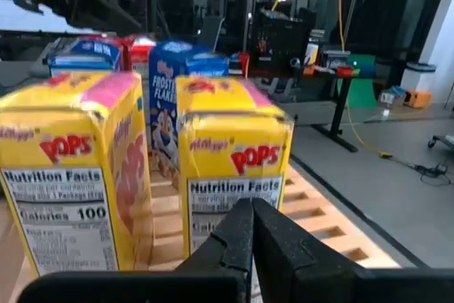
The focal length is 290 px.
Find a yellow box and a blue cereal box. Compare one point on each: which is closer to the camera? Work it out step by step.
Yellow box: pixel (235, 129), depth ≈ 10.0 cm
Blue cereal box: pixel (91, 54), depth ≈ 19.6 cm
Compare the depths: 10.0 < 19.6
Closer: yellow box
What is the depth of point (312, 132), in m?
3.45
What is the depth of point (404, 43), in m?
4.41
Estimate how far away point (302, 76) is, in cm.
240.6
